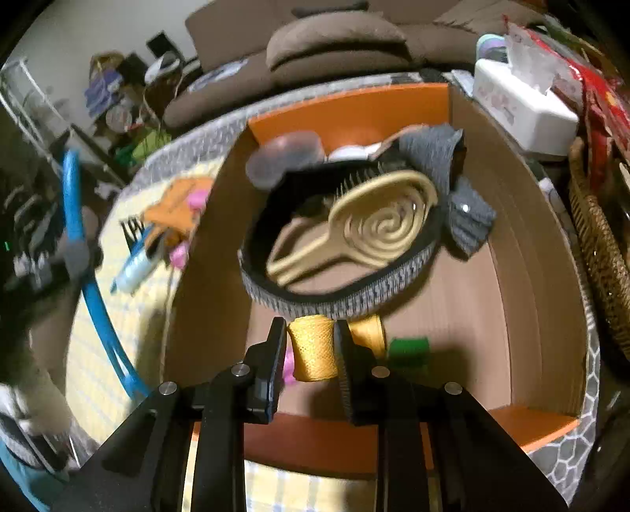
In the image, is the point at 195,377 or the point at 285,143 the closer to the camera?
the point at 195,377

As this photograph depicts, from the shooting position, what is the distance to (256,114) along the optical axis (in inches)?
17.79

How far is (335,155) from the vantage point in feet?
0.850

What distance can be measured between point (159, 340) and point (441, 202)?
0.325 metres

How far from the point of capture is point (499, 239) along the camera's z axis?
162 millimetres

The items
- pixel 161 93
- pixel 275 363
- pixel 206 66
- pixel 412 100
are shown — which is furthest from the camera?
pixel 206 66

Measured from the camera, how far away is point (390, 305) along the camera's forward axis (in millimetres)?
191

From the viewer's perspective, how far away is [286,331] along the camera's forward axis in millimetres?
107

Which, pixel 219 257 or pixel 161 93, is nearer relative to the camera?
pixel 219 257

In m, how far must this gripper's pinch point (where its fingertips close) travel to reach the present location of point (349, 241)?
0.087

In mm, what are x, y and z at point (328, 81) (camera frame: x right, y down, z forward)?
(73, -696, 746)

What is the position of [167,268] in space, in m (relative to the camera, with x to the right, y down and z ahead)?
(-0.197, 0.010, 0.296)

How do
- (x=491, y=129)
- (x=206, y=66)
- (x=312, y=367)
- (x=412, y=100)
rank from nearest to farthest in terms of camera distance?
(x=312, y=367) → (x=491, y=129) → (x=412, y=100) → (x=206, y=66)

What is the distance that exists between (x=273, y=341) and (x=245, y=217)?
0.544 ft

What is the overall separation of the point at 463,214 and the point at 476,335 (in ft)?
0.324

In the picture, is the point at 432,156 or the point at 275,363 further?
the point at 432,156

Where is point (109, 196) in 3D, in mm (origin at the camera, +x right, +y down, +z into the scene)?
(-1128, -369, 986)

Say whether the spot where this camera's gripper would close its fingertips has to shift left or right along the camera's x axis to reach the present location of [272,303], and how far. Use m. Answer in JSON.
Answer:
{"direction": "left", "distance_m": 0.025}

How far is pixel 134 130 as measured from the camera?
1.026 metres

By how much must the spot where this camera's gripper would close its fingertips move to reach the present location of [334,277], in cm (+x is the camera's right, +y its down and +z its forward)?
(2.2, -2.3, 9.0)

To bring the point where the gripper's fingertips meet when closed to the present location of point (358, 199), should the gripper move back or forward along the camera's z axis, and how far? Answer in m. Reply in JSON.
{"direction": "forward", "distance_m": 0.024}

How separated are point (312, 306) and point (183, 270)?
94mm

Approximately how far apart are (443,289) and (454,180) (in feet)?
0.353

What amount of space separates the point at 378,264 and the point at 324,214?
0.087m

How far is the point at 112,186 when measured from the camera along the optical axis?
100.6 centimetres

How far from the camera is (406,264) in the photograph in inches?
5.58

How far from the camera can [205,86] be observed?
2.713ft
